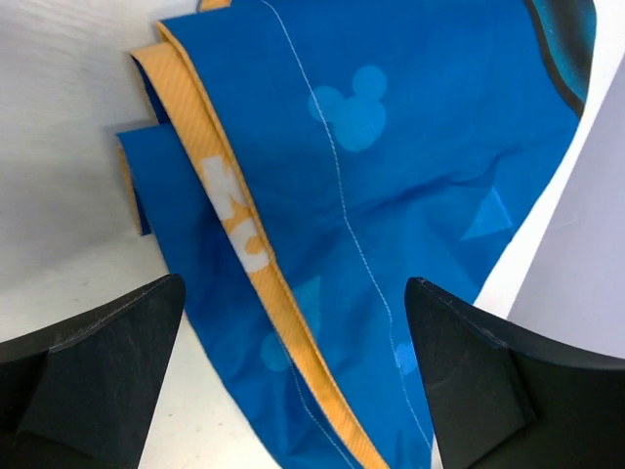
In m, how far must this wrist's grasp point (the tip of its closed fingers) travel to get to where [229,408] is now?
0.16

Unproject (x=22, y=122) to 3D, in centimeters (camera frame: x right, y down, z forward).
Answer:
(-10.0, -4.1, 13.2)

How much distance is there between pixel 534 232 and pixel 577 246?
0.10 metres

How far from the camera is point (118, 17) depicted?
0.449ft

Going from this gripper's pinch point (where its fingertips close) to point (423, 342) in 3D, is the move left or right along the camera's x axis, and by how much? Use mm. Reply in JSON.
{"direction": "right", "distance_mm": 44}

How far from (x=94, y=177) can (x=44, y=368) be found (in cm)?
10.2

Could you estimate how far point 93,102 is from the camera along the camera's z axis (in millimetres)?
142

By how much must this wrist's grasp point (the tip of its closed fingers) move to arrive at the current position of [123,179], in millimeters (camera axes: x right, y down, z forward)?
(-73, -43, 11)

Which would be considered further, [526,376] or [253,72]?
[253,72]

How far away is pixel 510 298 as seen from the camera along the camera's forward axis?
58.0 centimetres

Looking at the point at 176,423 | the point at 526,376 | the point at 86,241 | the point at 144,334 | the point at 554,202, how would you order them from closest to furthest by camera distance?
the point at 526,376, the point at 144,334, the point at 86,241, the point at 176,423, the point at 554,202

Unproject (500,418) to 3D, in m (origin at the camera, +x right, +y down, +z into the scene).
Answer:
(0.039, 0.036, 0.076)

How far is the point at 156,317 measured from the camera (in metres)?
0.12

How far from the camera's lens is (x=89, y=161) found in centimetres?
14.9

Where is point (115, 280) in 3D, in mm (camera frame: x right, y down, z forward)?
(-89, 18, 176)

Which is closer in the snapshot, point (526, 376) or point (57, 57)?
point (526, 376)

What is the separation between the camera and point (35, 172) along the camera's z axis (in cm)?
14.0

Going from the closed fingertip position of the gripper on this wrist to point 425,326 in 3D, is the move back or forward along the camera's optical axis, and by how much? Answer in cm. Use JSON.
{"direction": "back", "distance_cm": 2.5}

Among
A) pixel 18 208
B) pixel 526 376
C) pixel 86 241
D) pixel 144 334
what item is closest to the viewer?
pixel 526 376

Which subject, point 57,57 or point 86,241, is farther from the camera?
point 86,241

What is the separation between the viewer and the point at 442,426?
0.11 m

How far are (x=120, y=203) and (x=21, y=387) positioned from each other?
11.1 cm

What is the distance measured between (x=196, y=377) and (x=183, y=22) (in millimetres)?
189

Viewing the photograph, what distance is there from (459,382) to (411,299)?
0.153 feet

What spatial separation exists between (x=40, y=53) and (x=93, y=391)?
113mm

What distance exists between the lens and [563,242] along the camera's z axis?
590 mm

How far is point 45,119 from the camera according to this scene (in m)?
0.14
